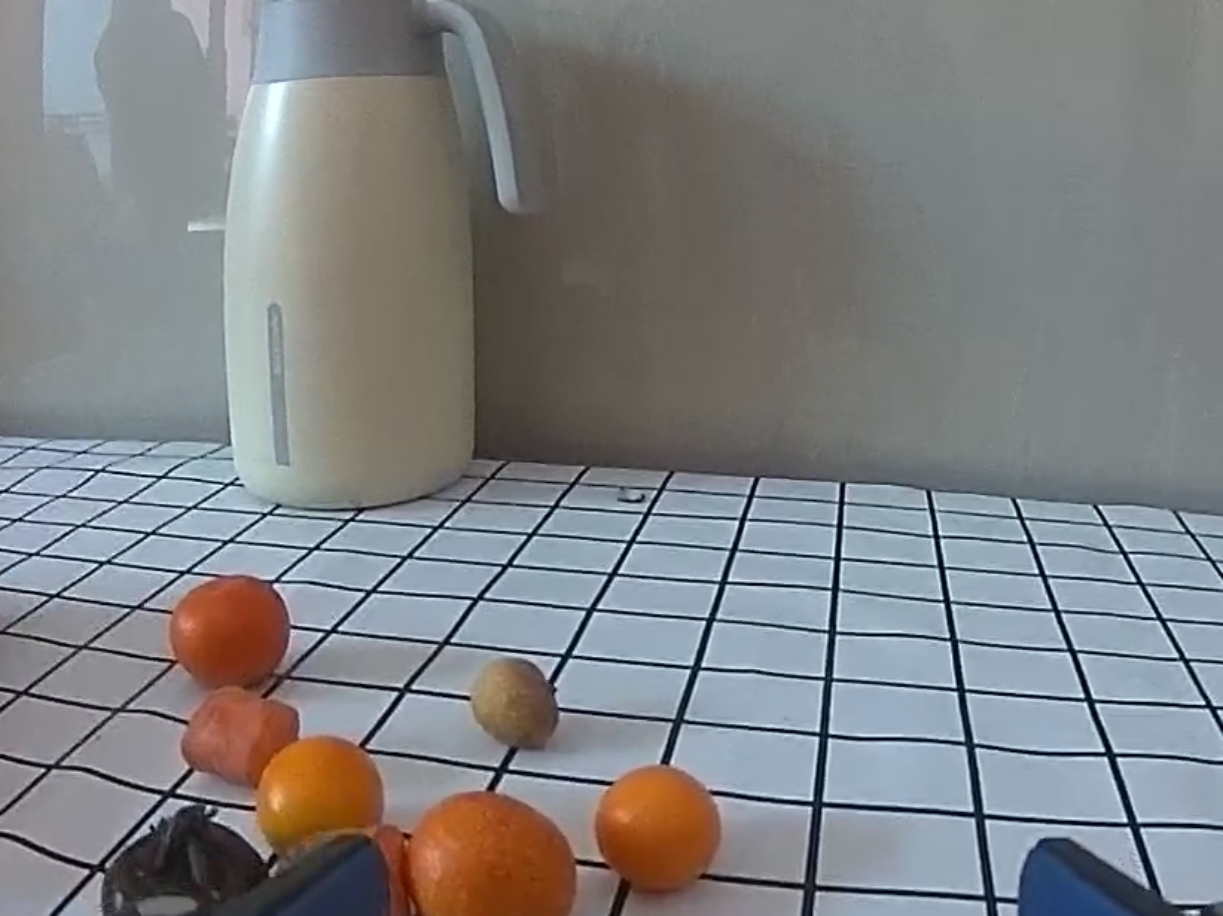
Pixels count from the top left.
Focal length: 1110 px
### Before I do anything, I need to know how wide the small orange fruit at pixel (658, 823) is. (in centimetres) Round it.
The real-world width of the small orange fruit at pixel (658, 823) is close to 3 cm.

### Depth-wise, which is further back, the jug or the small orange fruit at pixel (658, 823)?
Of the jug and the small orange fruit at pixel (658, 823), the one farther from the camera is the jug.

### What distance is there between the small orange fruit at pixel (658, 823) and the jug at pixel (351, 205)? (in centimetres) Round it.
The straight-line distance between the small orange fruit at pixel (658, 823) and the jug at pixel (351, 205) is 37 cm.

